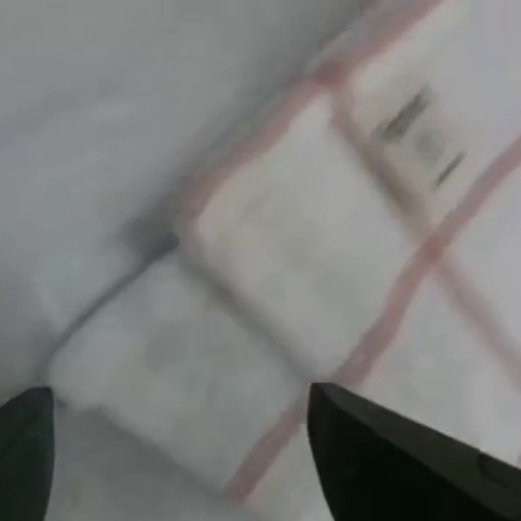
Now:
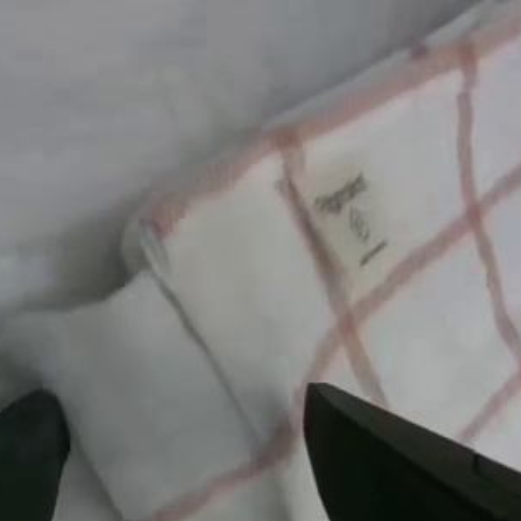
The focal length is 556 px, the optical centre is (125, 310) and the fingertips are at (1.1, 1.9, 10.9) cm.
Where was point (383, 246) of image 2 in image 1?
[460, 160]
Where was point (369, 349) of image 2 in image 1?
[462, 269]
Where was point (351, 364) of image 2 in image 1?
[442, 289]
